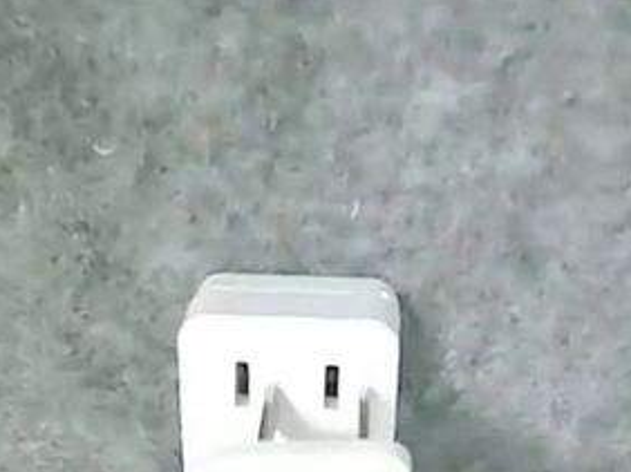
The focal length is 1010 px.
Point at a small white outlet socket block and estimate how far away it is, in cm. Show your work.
Pixel: (287, 356)
Opposite edges: (180, 391), (397, 391)
Size in the image = 397 - 180 = 217 px
True size ≈ 2.9 cm
Depth = focal length * true size / size in the image = 1010 * 2.9 / 217 = 13.5 cm
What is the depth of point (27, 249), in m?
0.15
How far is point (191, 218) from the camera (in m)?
0.15
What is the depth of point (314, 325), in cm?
13.2
